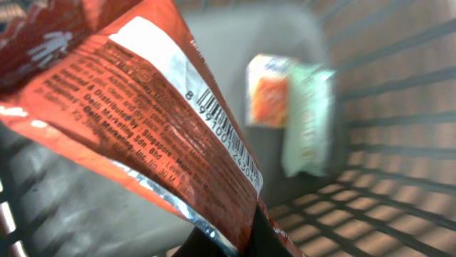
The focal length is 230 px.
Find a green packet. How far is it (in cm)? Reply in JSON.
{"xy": [311, 93], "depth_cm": 25.3}
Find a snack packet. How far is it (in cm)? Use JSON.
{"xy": [268, 67], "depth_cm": 24.8}
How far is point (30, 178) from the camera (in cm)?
21.1
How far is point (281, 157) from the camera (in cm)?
27.2
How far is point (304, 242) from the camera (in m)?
0.195
